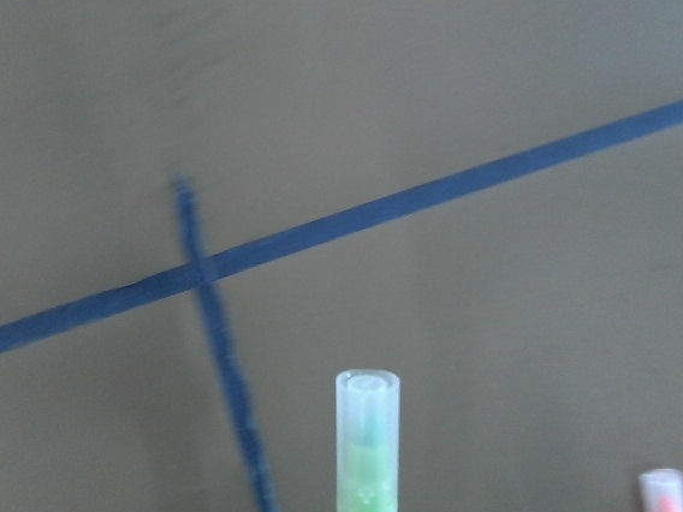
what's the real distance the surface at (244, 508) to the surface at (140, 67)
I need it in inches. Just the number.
6.9
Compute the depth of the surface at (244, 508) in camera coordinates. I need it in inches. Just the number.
8.6
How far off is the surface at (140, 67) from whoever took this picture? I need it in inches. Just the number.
8.1
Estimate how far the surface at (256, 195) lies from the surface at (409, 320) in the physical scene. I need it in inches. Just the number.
3.1
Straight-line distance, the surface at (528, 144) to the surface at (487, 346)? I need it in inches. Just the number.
3.3
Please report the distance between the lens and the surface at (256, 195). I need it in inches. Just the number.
8.5
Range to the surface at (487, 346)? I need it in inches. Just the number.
9.1
